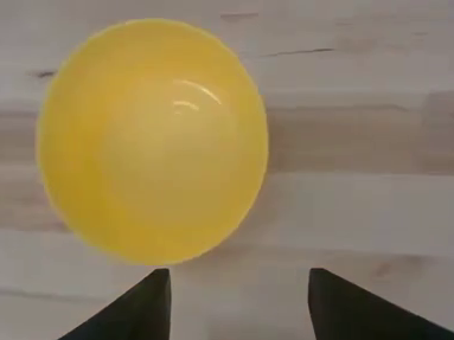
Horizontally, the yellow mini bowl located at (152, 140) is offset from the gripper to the left.
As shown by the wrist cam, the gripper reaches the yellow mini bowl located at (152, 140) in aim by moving up.
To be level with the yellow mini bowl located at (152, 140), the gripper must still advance 12.9 centimeters.
